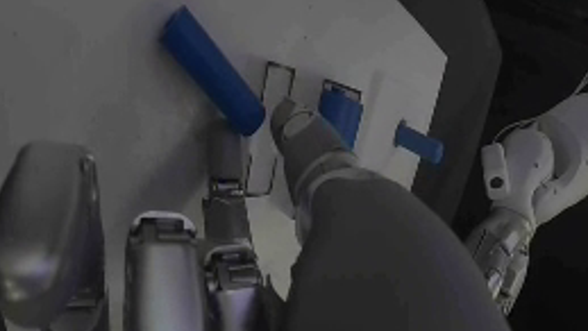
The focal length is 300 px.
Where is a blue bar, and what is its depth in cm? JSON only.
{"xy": [185, 39], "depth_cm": 10.3}
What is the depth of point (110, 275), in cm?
12.4
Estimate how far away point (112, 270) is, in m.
0.12
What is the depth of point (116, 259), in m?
0.12
